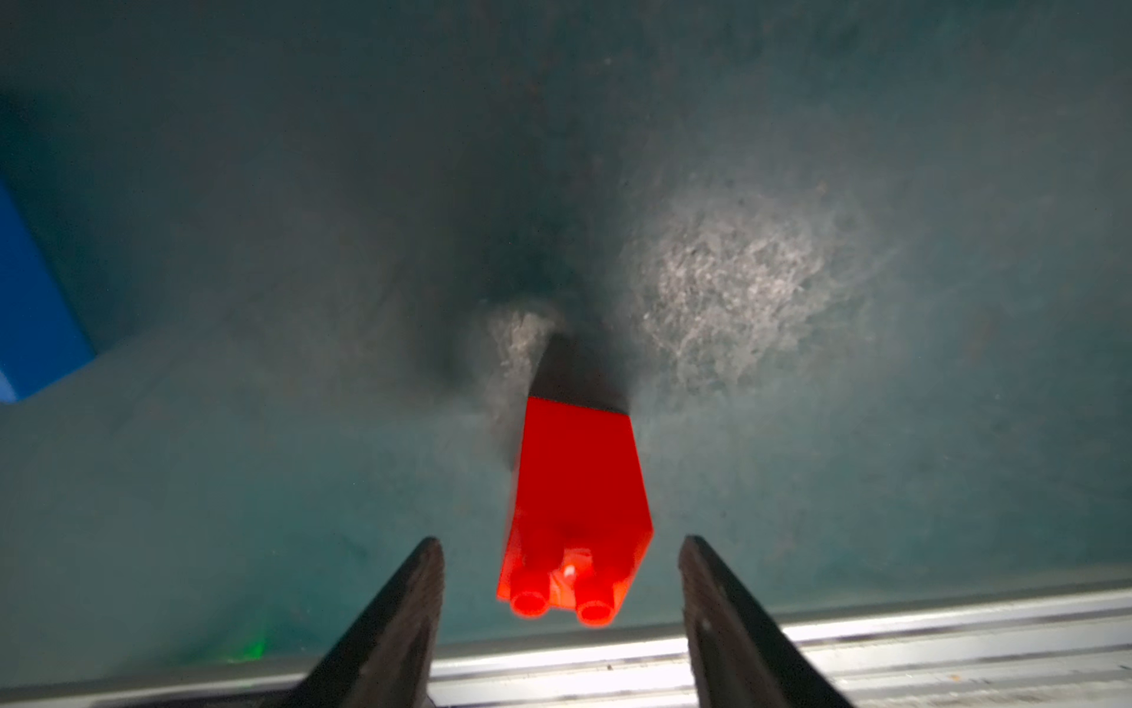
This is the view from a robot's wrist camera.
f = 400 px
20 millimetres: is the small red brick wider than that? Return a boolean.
true

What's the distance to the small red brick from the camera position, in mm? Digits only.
91

